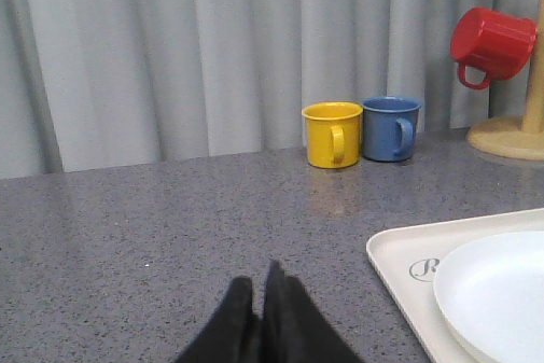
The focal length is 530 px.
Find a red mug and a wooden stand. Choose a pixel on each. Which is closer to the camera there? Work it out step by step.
Red mug: pixel (493, 42), depth ~ 61.2 cm
Wooden stand: pixel (533, 136), depth ~ 69.3 cm
Comparison: 61.2 < 69.3
Closer to the camera: red mug
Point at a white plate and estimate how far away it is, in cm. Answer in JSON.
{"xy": [524, 297], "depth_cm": 39.5}
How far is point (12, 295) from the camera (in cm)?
45.4
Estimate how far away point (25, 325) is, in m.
0.412
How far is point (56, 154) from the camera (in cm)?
73.5
